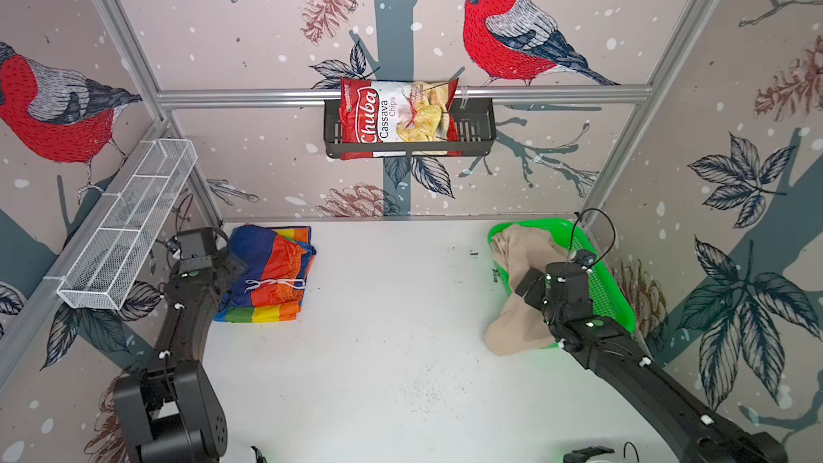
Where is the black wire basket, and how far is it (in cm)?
(477, 127), 97.2 cm
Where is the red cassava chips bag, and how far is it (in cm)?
(371, 111), 91.0 cm
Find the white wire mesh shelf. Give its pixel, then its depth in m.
(110, 263), 0.734 m
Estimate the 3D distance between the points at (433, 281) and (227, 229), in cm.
67.2
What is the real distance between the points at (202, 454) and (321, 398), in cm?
44.6
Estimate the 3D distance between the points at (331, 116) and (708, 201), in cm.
83.8
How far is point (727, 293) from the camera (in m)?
0.76
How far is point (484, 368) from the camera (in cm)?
92.1
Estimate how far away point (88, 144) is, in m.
0.78
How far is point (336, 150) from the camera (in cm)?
95.4
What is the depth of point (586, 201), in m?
1.25
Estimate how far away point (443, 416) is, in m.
0.85
